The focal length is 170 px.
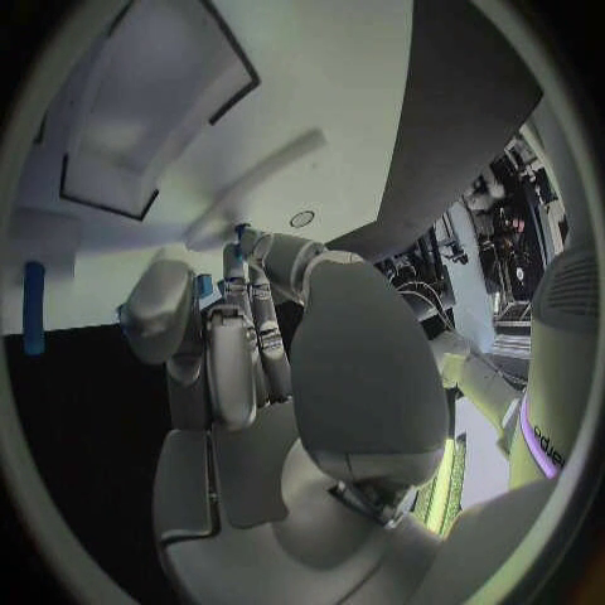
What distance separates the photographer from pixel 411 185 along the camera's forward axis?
0.151 meters

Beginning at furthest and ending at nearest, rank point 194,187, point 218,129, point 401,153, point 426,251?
1. point 426,251
2. point 401,153
3. point 194,187
4. point 218,129

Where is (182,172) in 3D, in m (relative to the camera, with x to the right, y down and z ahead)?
(-0.055, -0.049, 0.061)

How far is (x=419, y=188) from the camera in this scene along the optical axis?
16.0cm

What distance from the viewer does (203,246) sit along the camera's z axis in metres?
0.122

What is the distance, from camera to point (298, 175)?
0.312 ft

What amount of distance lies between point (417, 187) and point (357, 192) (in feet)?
0.324

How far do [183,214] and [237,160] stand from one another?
46 mm

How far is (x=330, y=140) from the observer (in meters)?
0.077

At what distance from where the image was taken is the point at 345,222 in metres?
0.186

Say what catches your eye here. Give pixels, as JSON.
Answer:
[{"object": "blue bar", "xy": [33, 306]}]

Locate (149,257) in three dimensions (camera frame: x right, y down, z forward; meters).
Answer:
(-0.118, -0.028, 0.103)

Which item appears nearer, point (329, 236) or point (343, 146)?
point (343, 146)

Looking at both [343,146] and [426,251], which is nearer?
[343,146]

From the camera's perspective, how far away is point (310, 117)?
0.062m

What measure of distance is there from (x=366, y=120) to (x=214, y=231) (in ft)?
0.370

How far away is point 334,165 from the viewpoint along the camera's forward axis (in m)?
0.097

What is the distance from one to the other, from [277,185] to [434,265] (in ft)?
2.073
